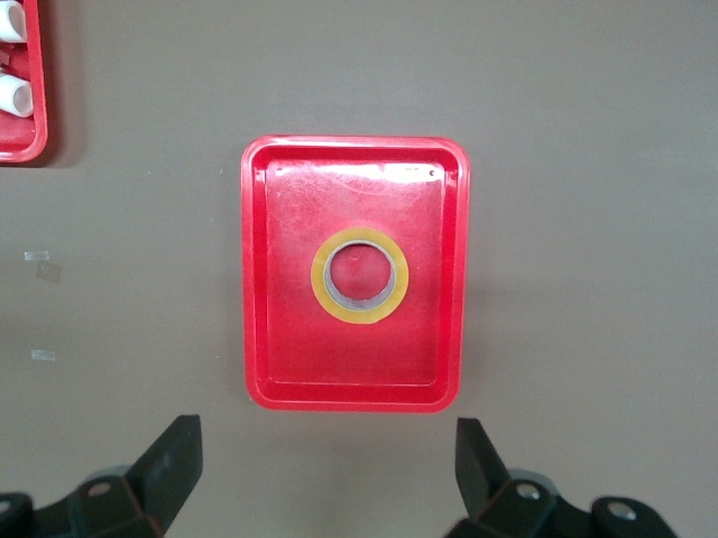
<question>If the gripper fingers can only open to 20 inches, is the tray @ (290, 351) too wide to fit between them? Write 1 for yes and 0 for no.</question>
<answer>0</answer>
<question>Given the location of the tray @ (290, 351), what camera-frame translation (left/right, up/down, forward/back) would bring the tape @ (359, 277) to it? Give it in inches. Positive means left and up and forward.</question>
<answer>(+3.5, -3.8, +0.6)</answer>
